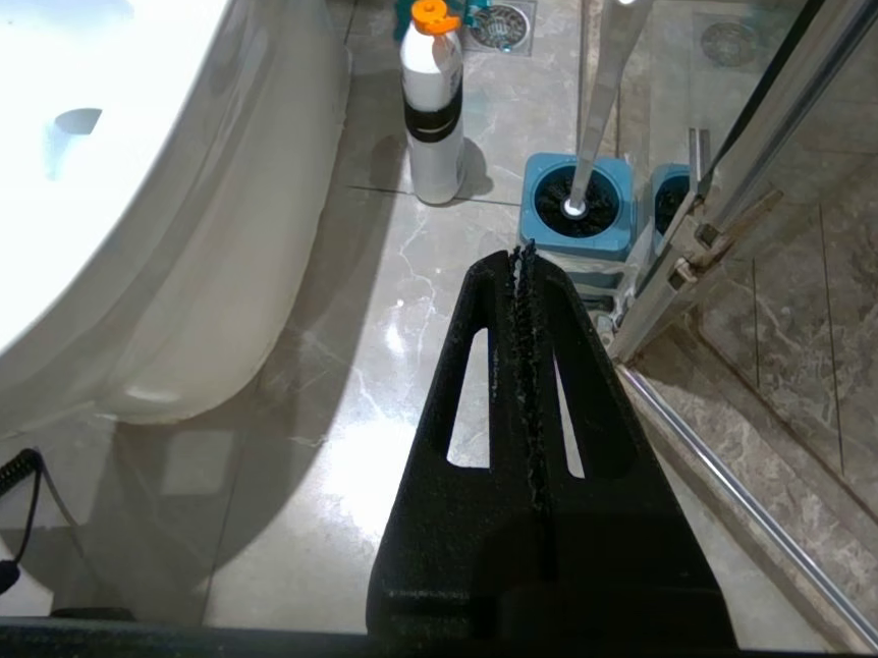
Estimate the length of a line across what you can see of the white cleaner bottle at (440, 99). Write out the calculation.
Real span ≈ 5.9 cm
Edges: (405, 101), (462, 98)
Span in the image = sqrt((462 - 405)^2 + (101 - 98)^2) = 57 px
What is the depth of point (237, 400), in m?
0.715
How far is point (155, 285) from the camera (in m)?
0.435
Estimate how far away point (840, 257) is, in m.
0.739
